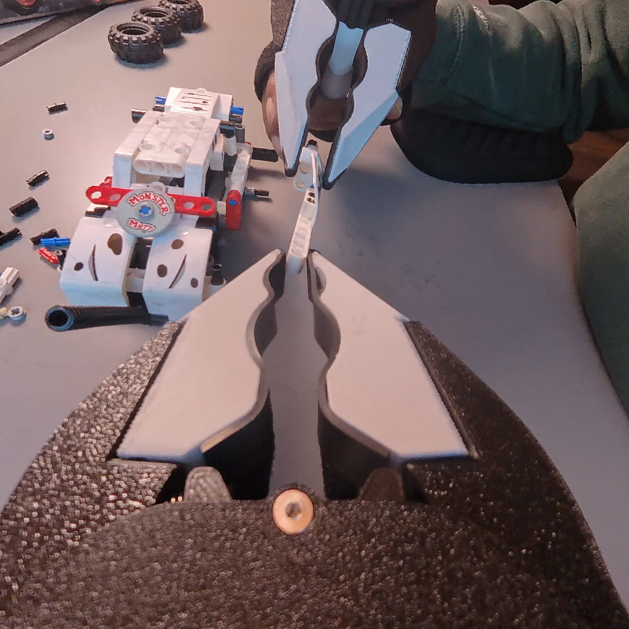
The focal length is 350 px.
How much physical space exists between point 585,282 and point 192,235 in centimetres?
28.1

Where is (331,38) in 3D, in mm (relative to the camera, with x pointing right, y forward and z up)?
(9, 179, 151)

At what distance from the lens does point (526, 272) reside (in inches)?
10.91

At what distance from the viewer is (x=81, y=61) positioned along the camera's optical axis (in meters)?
0.350

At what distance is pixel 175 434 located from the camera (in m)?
0.068

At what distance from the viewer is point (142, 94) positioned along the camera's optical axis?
1.095 feet

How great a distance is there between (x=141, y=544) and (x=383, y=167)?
1.117 feet

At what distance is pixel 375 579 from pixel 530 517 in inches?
1.13

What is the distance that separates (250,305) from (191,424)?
0.041m

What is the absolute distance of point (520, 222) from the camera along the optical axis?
31.1 centimetres

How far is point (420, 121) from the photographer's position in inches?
13.57

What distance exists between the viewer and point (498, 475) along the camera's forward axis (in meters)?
0.064

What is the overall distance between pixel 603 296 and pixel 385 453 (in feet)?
0.863

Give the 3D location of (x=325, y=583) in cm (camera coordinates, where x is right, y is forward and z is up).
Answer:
(0.1, 4.7, -3.4)

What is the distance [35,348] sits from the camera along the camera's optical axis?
18.6 cm

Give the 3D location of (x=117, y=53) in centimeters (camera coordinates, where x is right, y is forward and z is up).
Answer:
(-21.8, 35.4, 28.9)

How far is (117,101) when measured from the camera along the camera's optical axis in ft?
1.050
